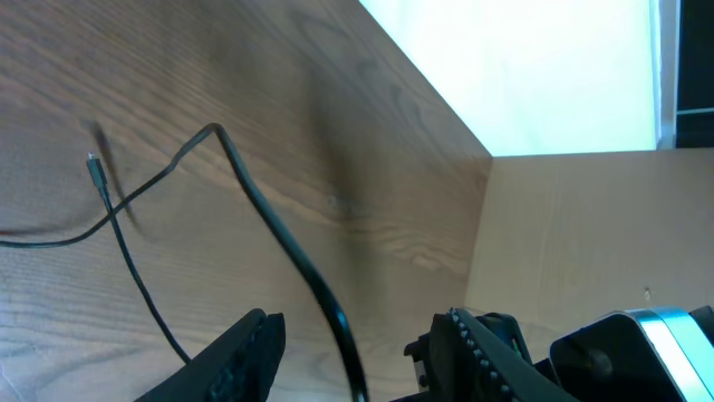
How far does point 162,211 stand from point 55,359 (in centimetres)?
15.2

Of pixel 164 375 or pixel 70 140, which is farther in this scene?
pixel 164 375

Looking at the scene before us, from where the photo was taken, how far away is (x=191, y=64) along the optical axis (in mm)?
378

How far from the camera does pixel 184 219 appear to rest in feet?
1.266

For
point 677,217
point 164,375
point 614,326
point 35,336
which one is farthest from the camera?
point 677,217

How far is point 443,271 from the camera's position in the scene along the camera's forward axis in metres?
0.829

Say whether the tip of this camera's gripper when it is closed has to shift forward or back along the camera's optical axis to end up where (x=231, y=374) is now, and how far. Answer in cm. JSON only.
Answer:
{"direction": "back", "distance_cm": 3.3}

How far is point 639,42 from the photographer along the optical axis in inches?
20.42

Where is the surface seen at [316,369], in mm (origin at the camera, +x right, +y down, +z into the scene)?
(-66, 253, 547)

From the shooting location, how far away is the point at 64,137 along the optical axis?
30.4cm

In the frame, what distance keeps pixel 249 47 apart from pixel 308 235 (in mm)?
254

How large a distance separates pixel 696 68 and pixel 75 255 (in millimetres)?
882

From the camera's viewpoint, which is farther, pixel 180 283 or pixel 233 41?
pixel 233 41

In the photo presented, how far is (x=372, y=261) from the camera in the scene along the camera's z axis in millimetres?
631

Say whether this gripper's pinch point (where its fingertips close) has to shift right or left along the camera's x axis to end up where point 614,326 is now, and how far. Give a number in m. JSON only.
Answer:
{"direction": "right", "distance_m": 0.079}

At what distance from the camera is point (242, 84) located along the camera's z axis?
0.425 meters

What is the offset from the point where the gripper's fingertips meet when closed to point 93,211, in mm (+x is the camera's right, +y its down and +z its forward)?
(-239, -25, 228)

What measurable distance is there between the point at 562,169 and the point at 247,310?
78.9 cm

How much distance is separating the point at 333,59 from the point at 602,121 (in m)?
0.560

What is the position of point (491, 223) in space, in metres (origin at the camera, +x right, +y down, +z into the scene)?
(0.342, 0.058, 0.941)

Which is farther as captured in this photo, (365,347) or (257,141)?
(365,347)

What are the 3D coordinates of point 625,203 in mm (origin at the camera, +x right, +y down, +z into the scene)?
(565, 4, 764)

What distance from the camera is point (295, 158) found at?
0.491m

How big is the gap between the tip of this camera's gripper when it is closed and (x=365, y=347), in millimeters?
582

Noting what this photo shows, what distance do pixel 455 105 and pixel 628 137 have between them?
363 millimetres

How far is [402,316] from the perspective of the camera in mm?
712

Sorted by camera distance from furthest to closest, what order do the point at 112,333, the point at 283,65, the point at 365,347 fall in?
the point at 365,347 > the point at 283,65 > the point at 112,333
